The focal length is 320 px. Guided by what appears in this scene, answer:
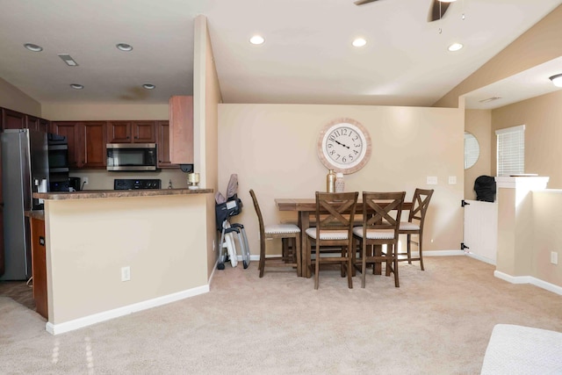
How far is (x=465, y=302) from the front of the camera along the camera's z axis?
2.78m

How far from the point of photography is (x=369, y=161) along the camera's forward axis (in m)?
4.48

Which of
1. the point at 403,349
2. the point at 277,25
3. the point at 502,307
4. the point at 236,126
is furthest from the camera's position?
the point at 236,126

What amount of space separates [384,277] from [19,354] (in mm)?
3184

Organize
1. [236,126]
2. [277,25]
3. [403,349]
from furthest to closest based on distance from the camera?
[236,126], [277,25], [403,349]

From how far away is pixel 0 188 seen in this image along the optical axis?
346cm

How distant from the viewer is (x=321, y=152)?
4395 mm

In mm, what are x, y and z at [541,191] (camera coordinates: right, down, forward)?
(2651, 45, 3211)

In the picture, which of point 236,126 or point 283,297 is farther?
point 236,126

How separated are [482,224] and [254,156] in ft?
10.7

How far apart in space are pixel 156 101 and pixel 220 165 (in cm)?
176

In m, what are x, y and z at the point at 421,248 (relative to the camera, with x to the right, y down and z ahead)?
(1.70, 0.75, 3.84)

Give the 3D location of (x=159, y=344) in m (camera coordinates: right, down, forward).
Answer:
(-0.80, 1.03, 2.06)

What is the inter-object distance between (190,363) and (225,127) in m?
3.08

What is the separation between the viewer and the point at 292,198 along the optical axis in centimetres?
438

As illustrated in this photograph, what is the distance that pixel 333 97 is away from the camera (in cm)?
472

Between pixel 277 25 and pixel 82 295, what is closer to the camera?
pixel 82 295

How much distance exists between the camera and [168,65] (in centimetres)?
393

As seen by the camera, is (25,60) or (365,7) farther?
(25,60)

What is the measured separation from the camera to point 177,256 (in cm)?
284

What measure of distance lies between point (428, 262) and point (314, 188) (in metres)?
1.81

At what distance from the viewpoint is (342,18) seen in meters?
3.18

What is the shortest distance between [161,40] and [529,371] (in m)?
3.82
